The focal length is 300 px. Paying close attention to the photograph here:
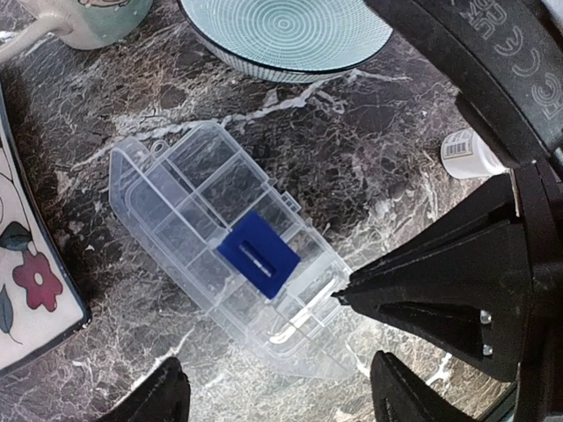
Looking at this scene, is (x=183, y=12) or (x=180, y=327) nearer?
(x=183, y=12)

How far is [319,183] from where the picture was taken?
176 mm

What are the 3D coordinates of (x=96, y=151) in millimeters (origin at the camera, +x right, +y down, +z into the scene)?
(-106, -36, 157)

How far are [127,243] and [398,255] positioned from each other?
142 mm

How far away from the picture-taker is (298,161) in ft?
0.573

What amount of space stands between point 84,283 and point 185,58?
15.1cm

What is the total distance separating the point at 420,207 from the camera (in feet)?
0.613

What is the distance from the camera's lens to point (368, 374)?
182 mm

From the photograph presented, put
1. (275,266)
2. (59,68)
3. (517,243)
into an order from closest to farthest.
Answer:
(517,243), (275,266), (59,68)

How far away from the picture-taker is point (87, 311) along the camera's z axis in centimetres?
13.8

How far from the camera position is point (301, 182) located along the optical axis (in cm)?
17.5

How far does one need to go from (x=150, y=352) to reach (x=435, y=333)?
0.512 ft

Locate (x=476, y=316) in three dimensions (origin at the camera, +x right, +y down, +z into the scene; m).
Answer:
(0.080, 0.042, 0.096)

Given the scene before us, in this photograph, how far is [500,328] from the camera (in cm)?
6.6

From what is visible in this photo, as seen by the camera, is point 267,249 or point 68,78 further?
point 68,78

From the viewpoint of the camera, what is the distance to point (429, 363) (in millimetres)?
190

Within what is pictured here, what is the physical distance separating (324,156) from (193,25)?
10.4cm
